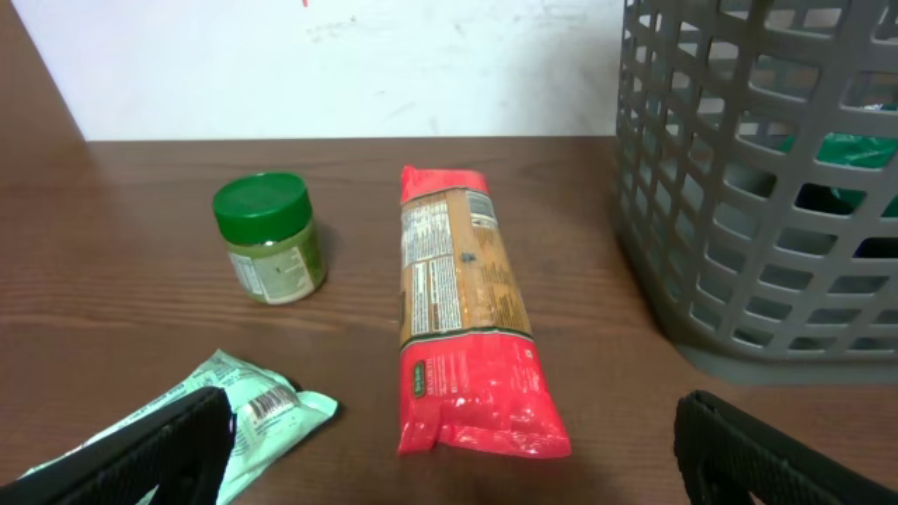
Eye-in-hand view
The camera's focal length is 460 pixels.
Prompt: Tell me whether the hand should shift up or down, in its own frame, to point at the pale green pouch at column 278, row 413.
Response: down

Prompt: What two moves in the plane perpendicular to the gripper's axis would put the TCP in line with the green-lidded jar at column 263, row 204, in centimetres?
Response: 13.2 centimetres to the left / 3.7 centimetres down

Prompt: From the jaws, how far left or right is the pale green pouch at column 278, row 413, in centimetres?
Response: 9.1 centimetres to the left

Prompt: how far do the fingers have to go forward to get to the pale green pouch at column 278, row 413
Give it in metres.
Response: roughly 0.107 metres

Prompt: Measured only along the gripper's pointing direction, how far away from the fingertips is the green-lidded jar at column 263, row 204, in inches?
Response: roughly 9.0 inches

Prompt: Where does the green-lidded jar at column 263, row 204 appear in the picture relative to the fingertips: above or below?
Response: above

